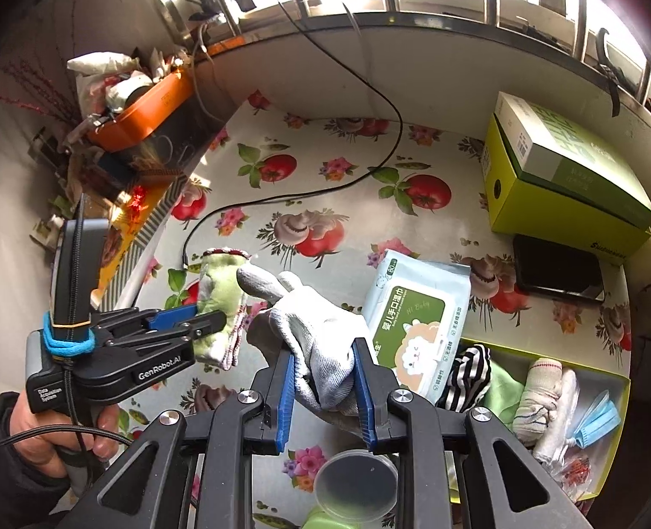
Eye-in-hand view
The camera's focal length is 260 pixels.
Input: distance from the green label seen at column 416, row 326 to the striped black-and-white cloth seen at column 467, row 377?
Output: ~2.5 inches.
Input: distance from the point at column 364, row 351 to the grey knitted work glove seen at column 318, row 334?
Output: ~0.8 inches.
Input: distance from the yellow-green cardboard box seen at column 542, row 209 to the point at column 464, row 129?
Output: ~8.5 inches.
